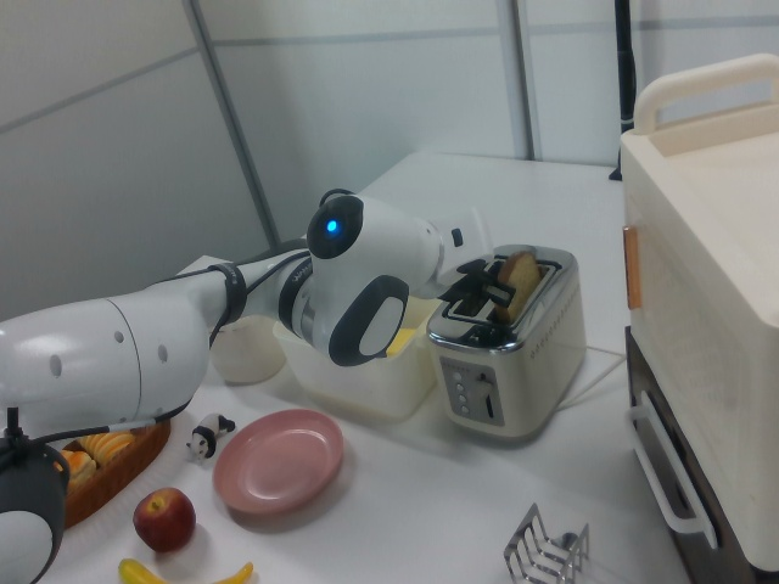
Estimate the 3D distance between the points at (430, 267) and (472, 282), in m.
0.10
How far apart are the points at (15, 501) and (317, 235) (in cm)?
36.3
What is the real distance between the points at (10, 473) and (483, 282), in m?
0.56
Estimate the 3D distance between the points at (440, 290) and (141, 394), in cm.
36.4
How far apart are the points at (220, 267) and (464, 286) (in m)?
0.29
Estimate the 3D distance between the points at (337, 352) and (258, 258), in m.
0.15
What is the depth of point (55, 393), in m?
0.56
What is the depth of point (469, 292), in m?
0.90
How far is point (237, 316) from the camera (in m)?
0.80
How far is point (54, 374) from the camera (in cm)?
55.5
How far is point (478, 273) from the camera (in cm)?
89.4
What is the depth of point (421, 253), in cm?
79.2
